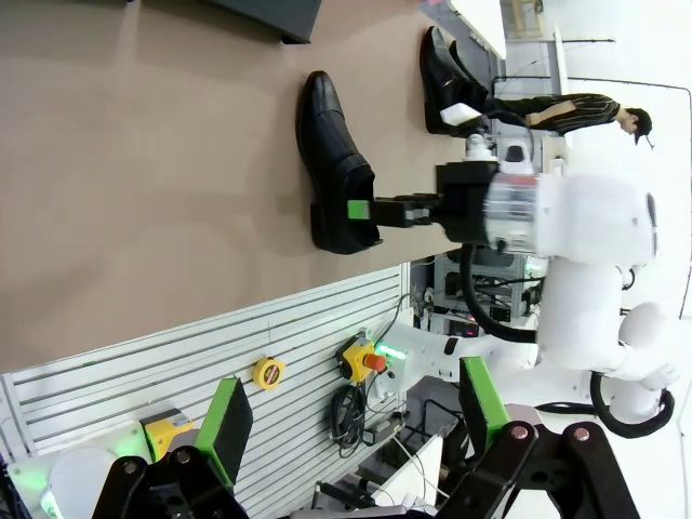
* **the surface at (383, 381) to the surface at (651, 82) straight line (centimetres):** 417.1
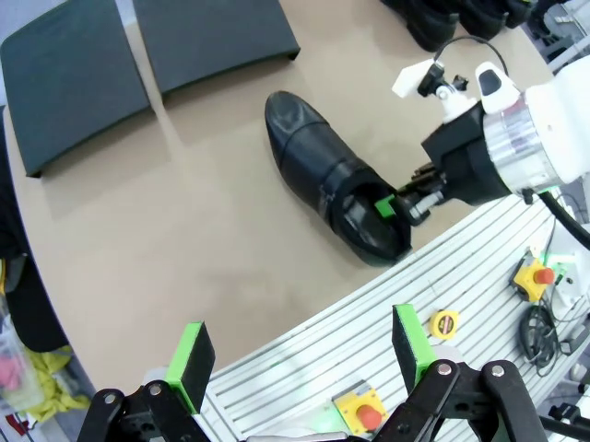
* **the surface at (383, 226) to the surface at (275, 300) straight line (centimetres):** 18.0
